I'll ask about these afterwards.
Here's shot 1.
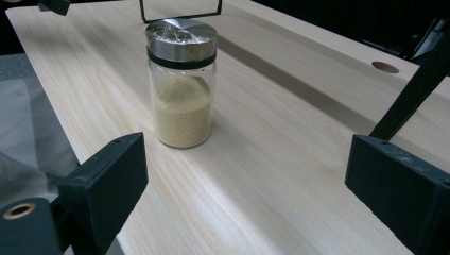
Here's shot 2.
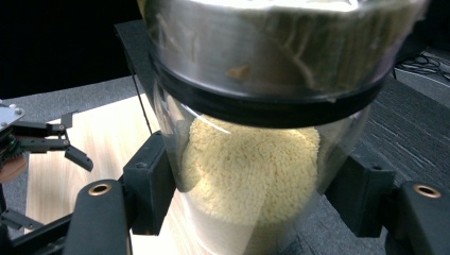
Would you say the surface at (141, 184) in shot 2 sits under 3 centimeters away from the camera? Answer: no
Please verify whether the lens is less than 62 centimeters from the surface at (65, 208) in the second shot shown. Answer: yes
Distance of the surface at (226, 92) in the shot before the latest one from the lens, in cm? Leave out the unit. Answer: 38.2
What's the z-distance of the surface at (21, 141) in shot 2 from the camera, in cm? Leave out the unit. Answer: 25.3
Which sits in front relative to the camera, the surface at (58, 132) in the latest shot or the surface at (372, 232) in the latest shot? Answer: surface at (372, 232) in the latest shot
